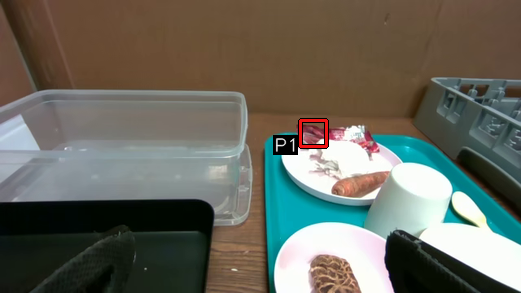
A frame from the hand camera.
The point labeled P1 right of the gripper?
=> Yes.
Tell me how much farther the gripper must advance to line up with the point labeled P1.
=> About 33.5 centimeters.
